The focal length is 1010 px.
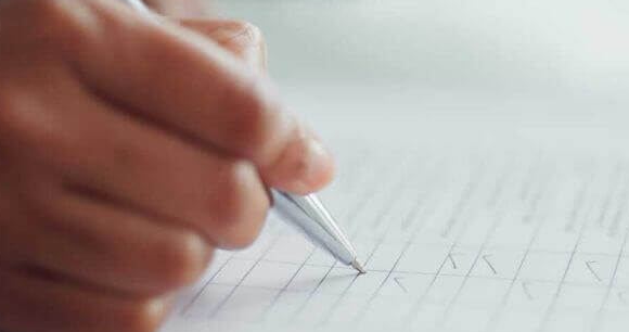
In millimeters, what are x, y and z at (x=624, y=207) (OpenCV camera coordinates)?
(123, 16, 394)

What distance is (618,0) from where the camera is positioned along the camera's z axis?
0.77 meters

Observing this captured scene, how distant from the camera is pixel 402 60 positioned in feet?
2.18

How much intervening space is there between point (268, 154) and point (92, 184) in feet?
0.17

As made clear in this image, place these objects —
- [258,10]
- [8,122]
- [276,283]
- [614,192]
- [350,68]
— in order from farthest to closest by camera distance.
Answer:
[258,10], [350,68], [614,192], [276,283], [8,122]

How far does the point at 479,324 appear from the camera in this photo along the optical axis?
304 millimetres

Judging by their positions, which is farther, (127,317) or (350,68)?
(350,68)

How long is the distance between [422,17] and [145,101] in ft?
1.56

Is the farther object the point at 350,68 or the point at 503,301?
the point at 350,68

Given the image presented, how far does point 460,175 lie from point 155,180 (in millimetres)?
192

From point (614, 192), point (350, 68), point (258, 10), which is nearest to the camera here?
point (614, 192)

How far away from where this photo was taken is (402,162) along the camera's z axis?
0.47m

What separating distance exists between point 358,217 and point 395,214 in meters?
0.02

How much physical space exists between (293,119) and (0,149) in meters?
0.08

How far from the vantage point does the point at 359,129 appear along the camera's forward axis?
0.52 metres

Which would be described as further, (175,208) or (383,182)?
(383,182)

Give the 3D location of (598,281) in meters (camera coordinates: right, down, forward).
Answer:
(0.09, 0.04, 0.33)

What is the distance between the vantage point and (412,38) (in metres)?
0.70

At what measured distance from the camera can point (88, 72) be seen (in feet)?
0.93

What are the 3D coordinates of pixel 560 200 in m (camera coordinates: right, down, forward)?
(0.10, 0.01, 0.40)

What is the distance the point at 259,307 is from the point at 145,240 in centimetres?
5

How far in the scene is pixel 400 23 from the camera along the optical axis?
0.72m

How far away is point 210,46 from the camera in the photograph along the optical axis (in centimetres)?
29
